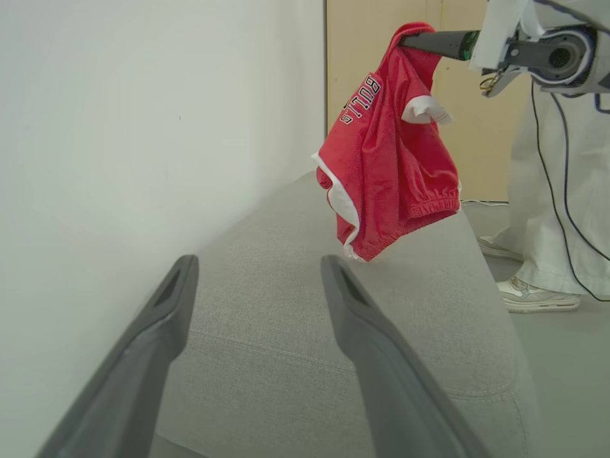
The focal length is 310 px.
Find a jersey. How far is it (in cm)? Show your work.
Pixel: (387, 172)
Opposite edges: (318, 153), (438, 134)
Size in the image = √((438 - 318)² + (153 - 134)²) = 121 px
Actual size ≈ 13.5 cm
Distance = focal length × actual size / size in the image = 310 × 13.5 / 121 = 34.6 cm
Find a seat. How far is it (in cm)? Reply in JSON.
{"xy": [431, 299], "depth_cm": 39.1}
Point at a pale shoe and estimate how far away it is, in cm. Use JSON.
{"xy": [535, 296], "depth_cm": 85.8}
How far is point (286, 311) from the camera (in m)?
0.404
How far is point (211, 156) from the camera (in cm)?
79.0
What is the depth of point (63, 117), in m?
0.448
